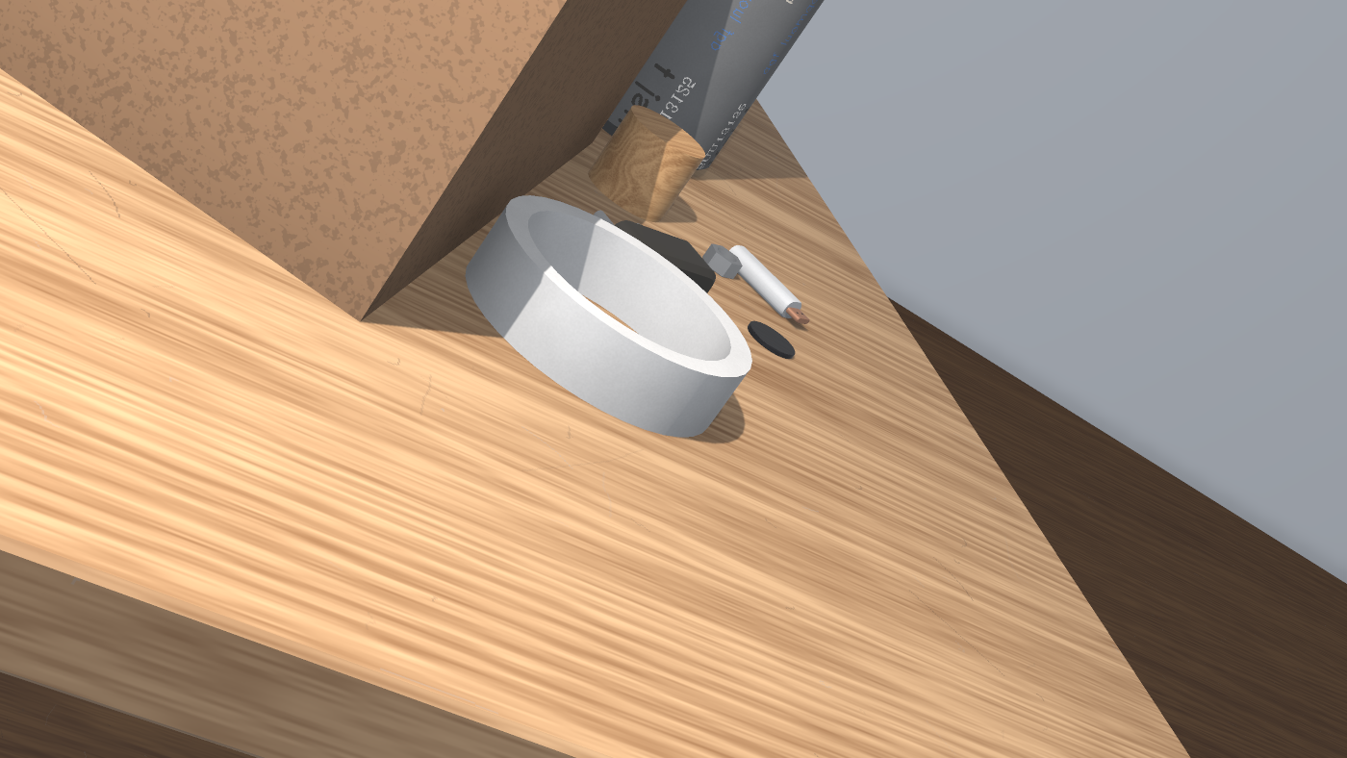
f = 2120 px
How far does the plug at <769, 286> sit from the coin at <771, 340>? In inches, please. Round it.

around 2 inches

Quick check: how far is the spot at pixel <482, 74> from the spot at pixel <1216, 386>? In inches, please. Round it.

around 140 inches

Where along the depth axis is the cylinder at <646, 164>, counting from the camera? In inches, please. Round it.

around 32 inches

